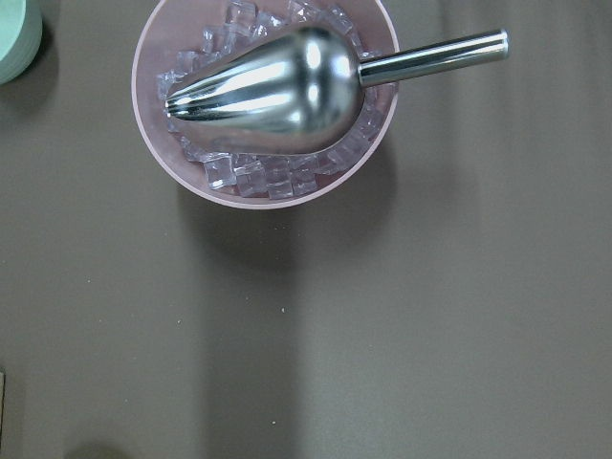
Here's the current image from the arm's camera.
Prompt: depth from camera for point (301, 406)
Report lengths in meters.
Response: Approximately 0.391 m

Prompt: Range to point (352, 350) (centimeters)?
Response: Approximately 39.0 cm

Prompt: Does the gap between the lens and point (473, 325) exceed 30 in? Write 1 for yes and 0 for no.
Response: 0

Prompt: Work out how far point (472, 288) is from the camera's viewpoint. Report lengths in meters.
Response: Approximately 0.385 m

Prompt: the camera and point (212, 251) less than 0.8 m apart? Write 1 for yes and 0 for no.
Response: 1

